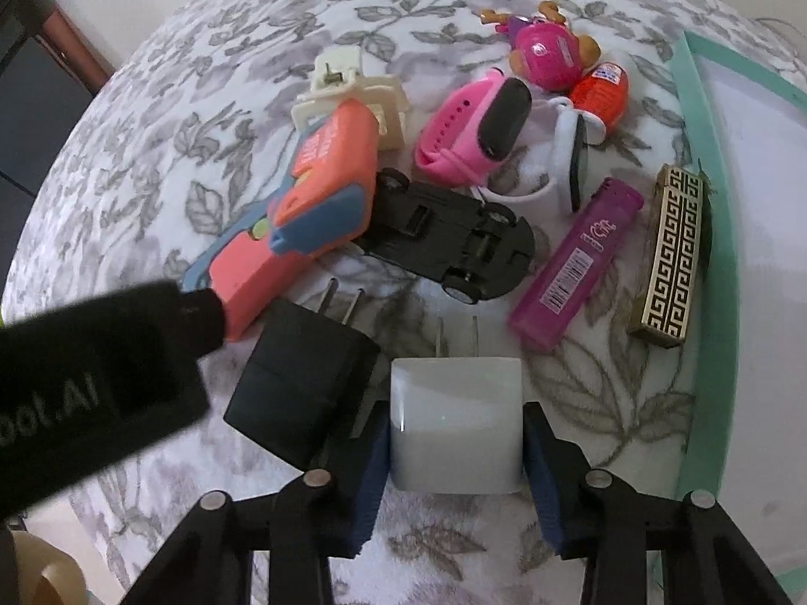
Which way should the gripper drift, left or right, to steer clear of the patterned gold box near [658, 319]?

left

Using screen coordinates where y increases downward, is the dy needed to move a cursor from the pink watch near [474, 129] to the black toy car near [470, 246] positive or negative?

positive

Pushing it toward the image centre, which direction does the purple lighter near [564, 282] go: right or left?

left

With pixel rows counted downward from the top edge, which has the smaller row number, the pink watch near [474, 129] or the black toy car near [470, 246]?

the pink watch

